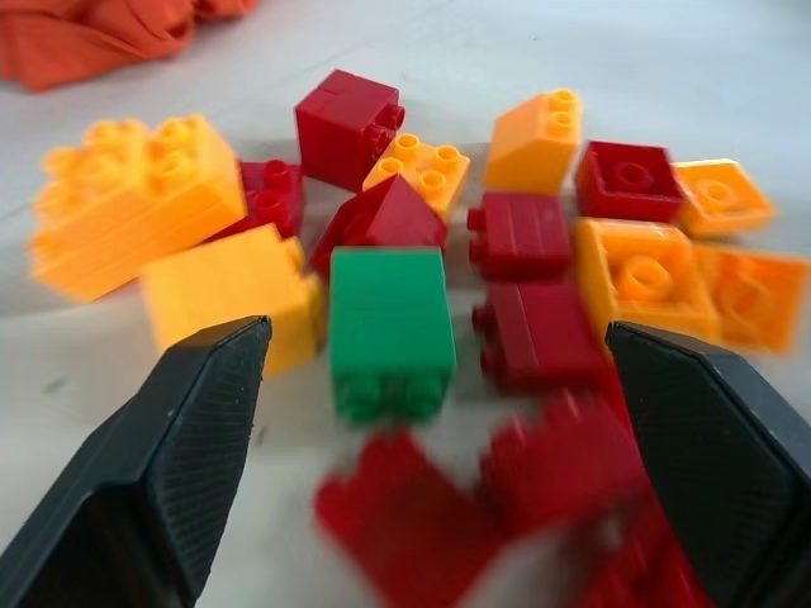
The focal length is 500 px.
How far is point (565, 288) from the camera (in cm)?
15.6
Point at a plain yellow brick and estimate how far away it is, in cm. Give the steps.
Pixel: (228, 294)
Opposite edges: (155, 337), (319, 282)
Size in the image = sqrt((319 - 155)^2 + (337 - 282)^2) = 173 px
True size: about 4.5 cm
Depth = focal length * true size / size in the image = 500 * 4.5 / 173 = 13.0 cm
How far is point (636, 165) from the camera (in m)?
0.18
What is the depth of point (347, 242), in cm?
16.1
